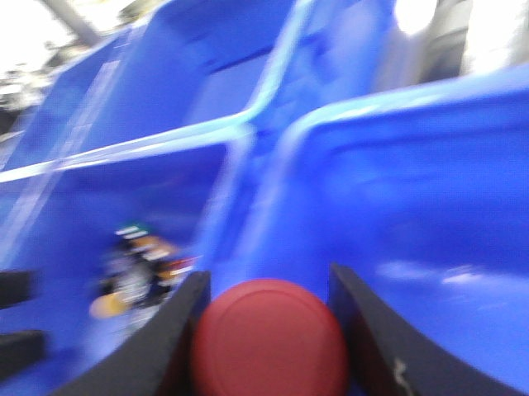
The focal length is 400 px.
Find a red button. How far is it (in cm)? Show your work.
Location: (269, 340)
Edge pixels: (194, 337), (342, 337)
Size in the image = 342 - 194 = 148 px
True size ~ 3.3 cm
Depth = focal length * true size / size in the image = 400 * 3.3 / 148 = 8.9 cm
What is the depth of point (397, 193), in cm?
32.5
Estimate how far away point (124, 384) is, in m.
0.065
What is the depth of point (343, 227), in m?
0.326
